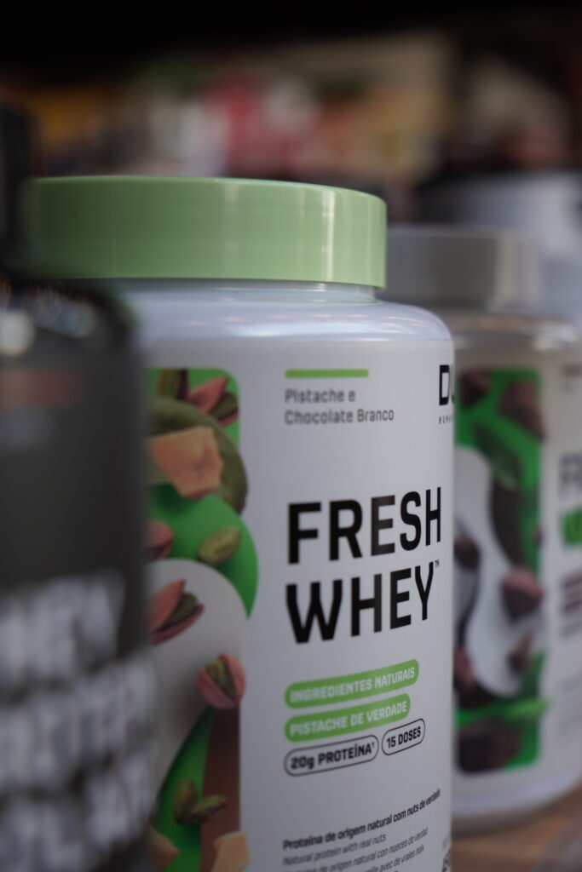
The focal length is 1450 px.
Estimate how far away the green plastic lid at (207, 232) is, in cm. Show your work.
Opposite edges: (25, 223), (387, 236)
True span ≈ 7.7 cm
Span in the image = √((387 - 25)² + (236 - 223)²) = 362 px
Distance from the camera = focal length · true span / span in the image = 1450 · 7.7 / 362 = 30.8 cm
